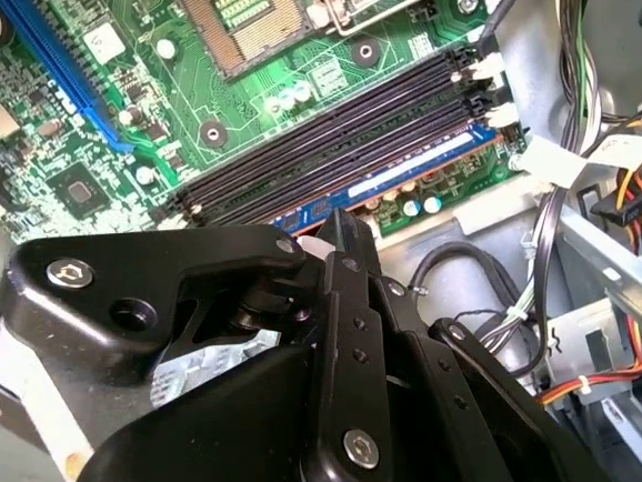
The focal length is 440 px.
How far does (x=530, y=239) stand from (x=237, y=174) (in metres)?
0.139

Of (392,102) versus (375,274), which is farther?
(392,102)

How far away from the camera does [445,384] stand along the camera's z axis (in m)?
0.086

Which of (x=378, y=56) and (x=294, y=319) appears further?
(x=378, y=56)

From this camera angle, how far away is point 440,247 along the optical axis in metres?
0.229

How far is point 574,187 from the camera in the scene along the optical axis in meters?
0.212

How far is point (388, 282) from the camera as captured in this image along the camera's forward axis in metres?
0.132

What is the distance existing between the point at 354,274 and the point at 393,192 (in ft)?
0.279

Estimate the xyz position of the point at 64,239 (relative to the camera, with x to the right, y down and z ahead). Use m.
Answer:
(-0.044, 0.000, 0.075)

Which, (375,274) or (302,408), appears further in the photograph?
(375,274)

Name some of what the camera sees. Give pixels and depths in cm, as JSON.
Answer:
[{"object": "processor socket", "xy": [244, 18], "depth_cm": 17.7}, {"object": "green motherboard", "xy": [116, 156], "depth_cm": 20.2}]

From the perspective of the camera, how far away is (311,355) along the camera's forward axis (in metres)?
0.087

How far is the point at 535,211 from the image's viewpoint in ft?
0.746

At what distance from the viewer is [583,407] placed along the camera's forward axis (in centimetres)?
22.4

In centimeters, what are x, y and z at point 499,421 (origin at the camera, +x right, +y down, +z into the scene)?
(4.0, 4.0, 9.6)

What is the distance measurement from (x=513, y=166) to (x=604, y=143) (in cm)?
4.2

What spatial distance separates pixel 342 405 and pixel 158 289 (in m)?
0.037

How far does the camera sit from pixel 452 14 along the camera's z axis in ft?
0.579
